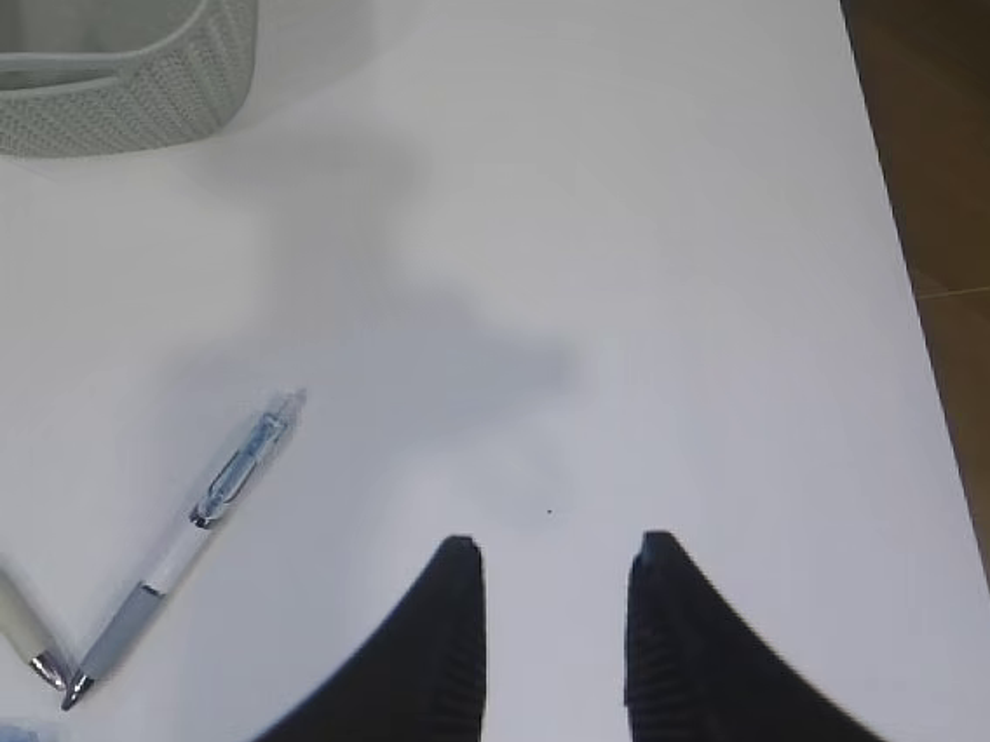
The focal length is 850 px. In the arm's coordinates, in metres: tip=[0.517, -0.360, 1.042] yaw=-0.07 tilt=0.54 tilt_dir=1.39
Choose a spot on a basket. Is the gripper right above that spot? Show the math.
Basket: at (107, 74)
Going straight down, the gripper lands at: (504, 503)
Offset right in the picture ≈ -0.144 m
Offset up in the picture ≈ 0.159 m
Picture right, in the arm's axes = (cos(yaw), sin(yaw)) = (cos(-0.07), sin(-0.07)) = (0.998, -0.070)
Picture up, in the arm's axes = (-sin(yaw), cos(yaw)) = (0.070, 0.998)
Move = offset right × picture right + offset up × picture up = -0.144 × (0.998, -0.070) + 0.159 × (0.070, 0.998) = (-0.133, 0.169) m
Target = tip + move = (0.517, -0.360) + (-0.133, 0.169) = (0.384, -0.191) m
Distance to move = √((-0.133)² + 0.169²) = 0.215 m
Lined up (within 0.02 m)? 0.215 ≥ 0.02, so no
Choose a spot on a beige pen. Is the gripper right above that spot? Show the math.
Beige pen: at (21, 626)
Going straight down, the gripper lands at: (504, 503)
Offset right in the picture ≈ -0.191 m
Offset up in the picture ≈ -0.044 m
Picture right, in the arm's axes = (cos(yaw), sin(yaw)) = (cos(-0.07), sin(-0.07)) = (0.998, -0.070)
Picture up, in the arm's axes = (-sin(yaw), cos(yaw)) = (0.070, 0.998)
Move = offset right × picture right + offset up × picture up = -0.191 × (0.998, -0.070) + (-0.044) × (0.070, 0.998) = (-0.194, -0.031) m
Target = tip + move = (0.517, -0.360) + (-0.194, -0.031) = (0.323, -0.391) m
Distance to move = √((-0.194)² + (-0.031)²) = 0.196 m
Lined up (within 0.02 m)? 0.196 ≥ 0.02, so no
